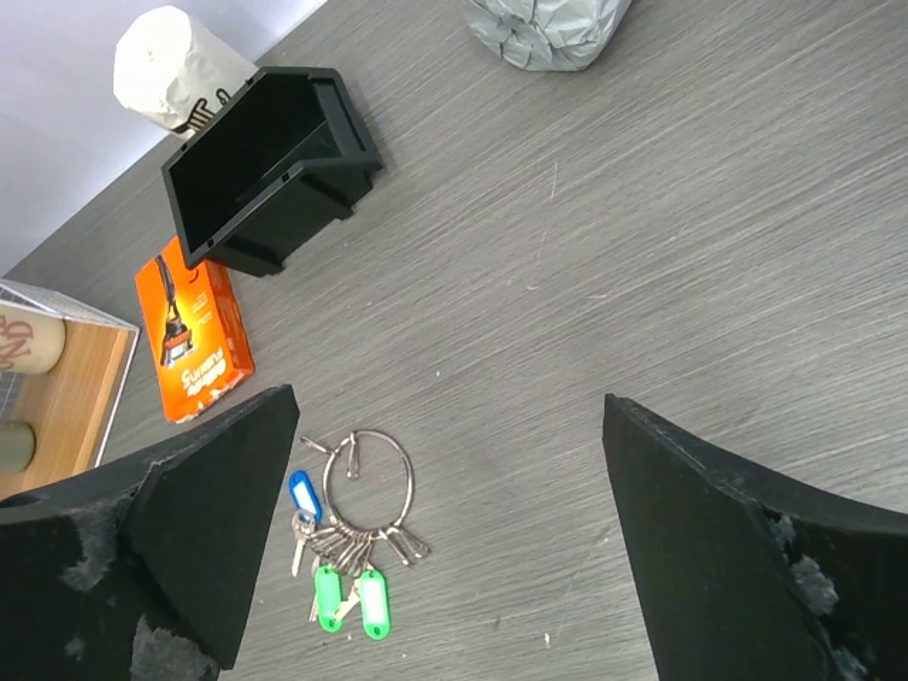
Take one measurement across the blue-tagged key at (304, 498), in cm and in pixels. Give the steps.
Physical size ≈ 4.5 cm
Edge pixels: (293, 471), (315, 521)
Size in the image = √((315 − 293)² + (521 − 471)²) = 55 px
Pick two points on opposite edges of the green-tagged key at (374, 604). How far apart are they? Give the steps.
Physical size ≈ 4.9 cm
Edge pixels: (370, 569), (378, 638)
Size in the image = √((378 − 370)² + (638 − 569)²) = 69 px
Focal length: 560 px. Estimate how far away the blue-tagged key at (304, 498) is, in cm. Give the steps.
Distance from the camera = focal length × physical size / size in the image = 560 × 4.5 / 55 = 45.8 cm
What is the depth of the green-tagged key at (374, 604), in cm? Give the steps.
Distance from the camera = focal length × physical size / size in the image = 560 × 4.9 / 69 = 39.8 cm
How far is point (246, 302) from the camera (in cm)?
53.4
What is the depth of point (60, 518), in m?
0.064
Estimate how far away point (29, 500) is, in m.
0.075
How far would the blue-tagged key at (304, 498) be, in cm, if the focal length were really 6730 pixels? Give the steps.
Distance from the camera = focal length × physical size / size in the image = 6730 × 4.5 / 55 = 550.6 cm
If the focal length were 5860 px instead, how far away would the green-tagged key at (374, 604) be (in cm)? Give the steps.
Distance from the camera = focal length × physical size / size in the image = 5860 × 4.9 / 69 = 416.1 cm
